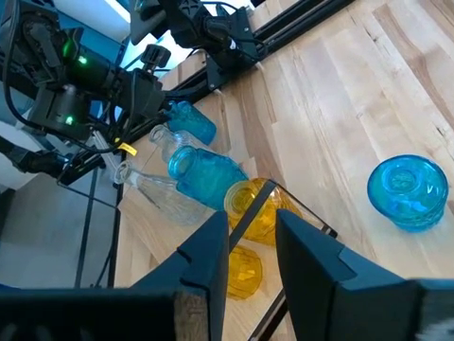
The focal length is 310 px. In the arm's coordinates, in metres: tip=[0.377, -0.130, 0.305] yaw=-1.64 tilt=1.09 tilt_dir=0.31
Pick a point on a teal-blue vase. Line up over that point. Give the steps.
Teal-blue vase: pixel (204, 171)
Going straight down, the gripper lands at: (405, 326)
Gap right in the picture: about -0.150 m
Gap up in the picture: about 0.168 m
Picture right, in the arm's axes = (cos(yaw), sin(yaw)) = (cos(-1.64), sin(-1.64)) = (-0.069, -0.998)
Picture up, in the arm's axes = (-sin(yaw), cos(yaw)) = (0.998, -0.069)
Move = gap right * picture right + gap up * picture up = -0.150 * (-0.069, -0.998) + 0.168 * (0.998, -0.069) = (0.178, 0.138) m
New position = tip + move = (0.377, -0.130) + (0.178, 0.138) = (0.555, 0.008) m
Distance to move = sqrt(0.178^2 + 0.138^2) = 0.225 m
Lined up before moving (within 0.02 m)? 0.225 >= 0.02, so no
